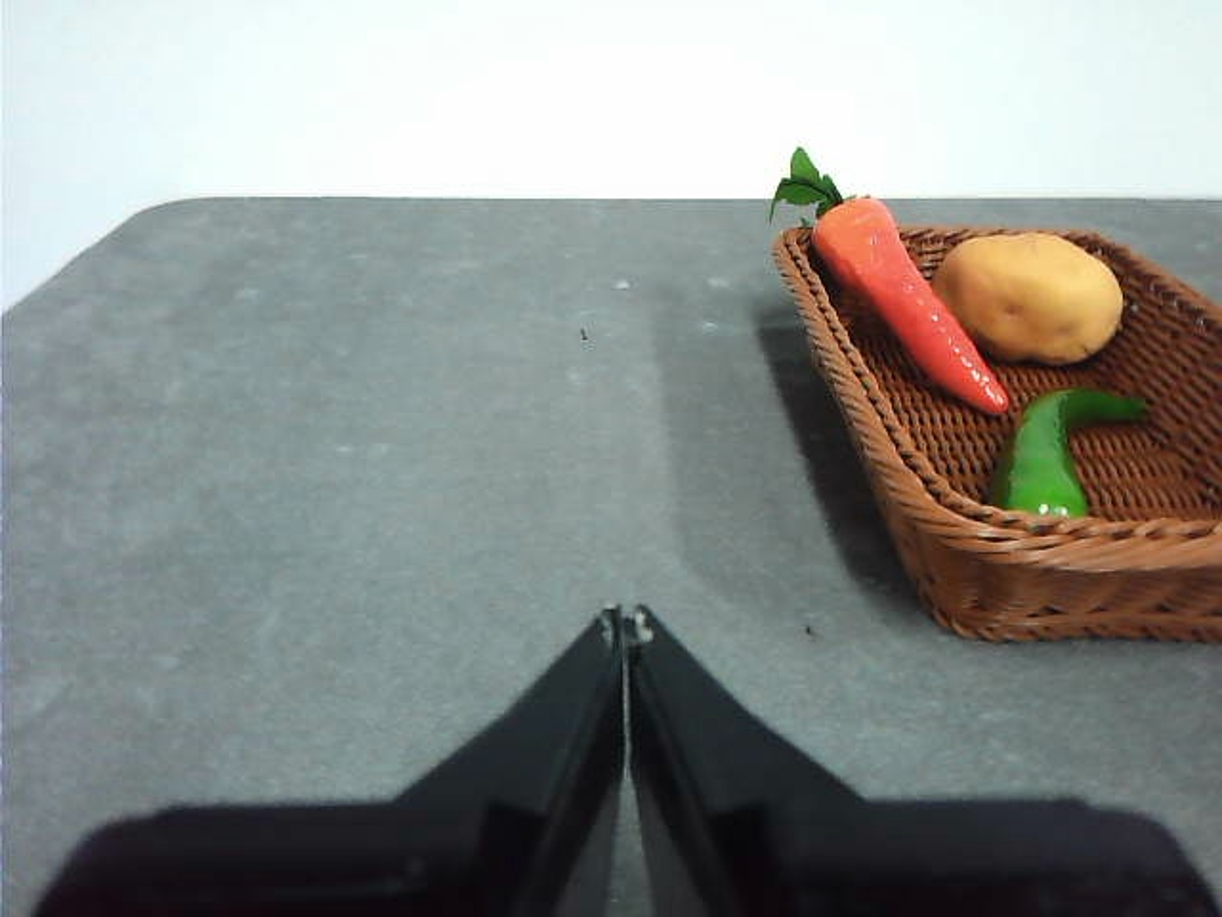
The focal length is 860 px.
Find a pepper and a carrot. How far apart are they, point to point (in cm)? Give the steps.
Pepper: pixel (1049, 457), depth ≈ 31.7 cm
Carrot: pixel (898, 287), depth ≈ 42.1 cm
Offset across the image ≈ 8.6 cm
Depth offset = 42.1 - 31.7 = 10.4 cm
Straight-line distance = sqrt(offset across the image^2 + depth offset^2) = sqrt(8.6^2 + 10.4^2) = 13.5 cm
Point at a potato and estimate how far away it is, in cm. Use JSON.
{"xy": [1030, 295], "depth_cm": 42.2}
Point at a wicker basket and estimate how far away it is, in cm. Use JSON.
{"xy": [993, 554], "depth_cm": 24.6}
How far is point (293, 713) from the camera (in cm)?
26.4
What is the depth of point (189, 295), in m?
0.53
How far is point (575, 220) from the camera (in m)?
0.68
